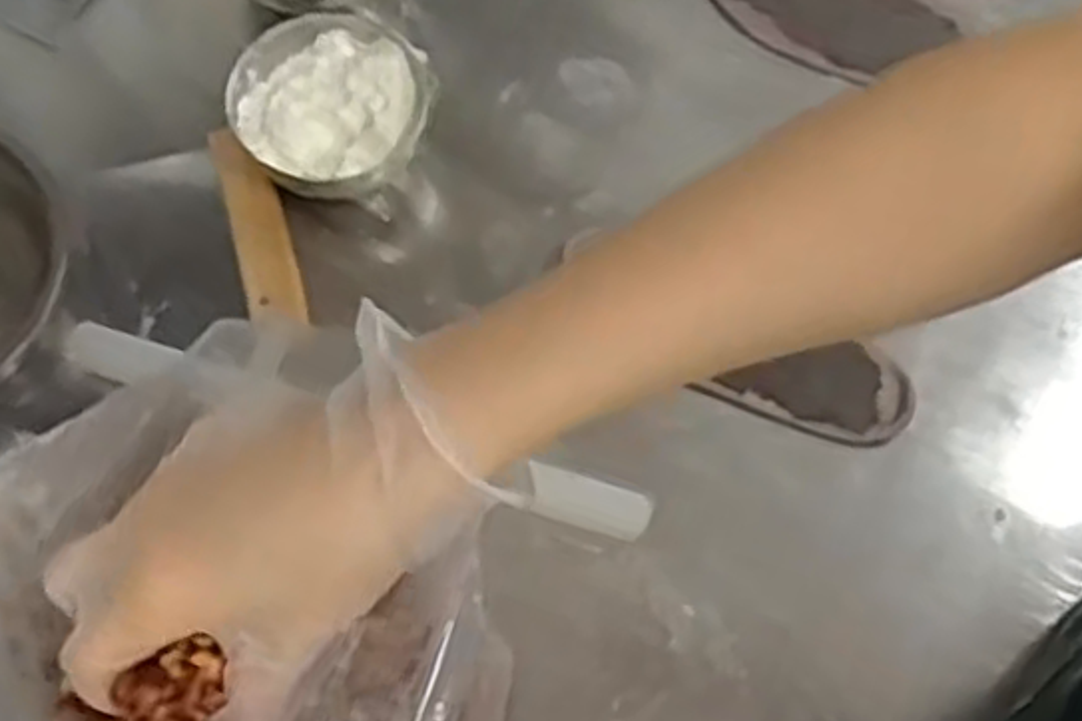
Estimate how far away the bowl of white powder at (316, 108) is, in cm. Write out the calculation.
Endpoints: (224, 106), (431, 106)
Real span ≈ 12.2 cm
Apparent span = 431 − 224 = 207 px
Focal length ≈ 1220 px
Distance from the camera = focal length × real span ÷ apparent span = 1220 × 12.2 ÷ 207 = 71.9 cm
